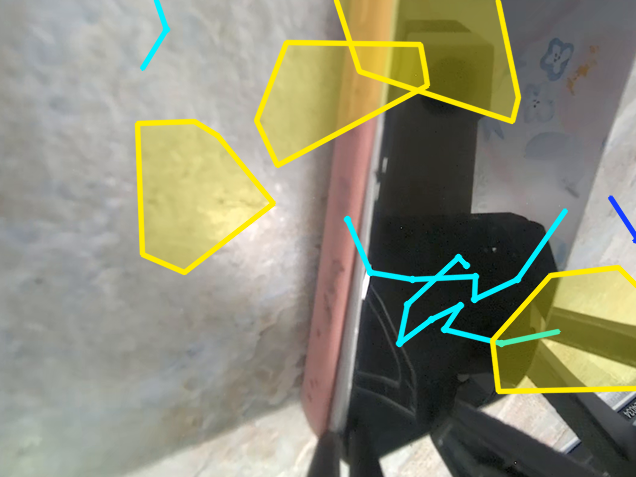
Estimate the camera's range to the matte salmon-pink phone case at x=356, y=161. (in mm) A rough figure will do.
75 mm
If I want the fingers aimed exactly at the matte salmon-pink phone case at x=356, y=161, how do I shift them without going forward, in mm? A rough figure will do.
right: 4 mm / up: 63 mm
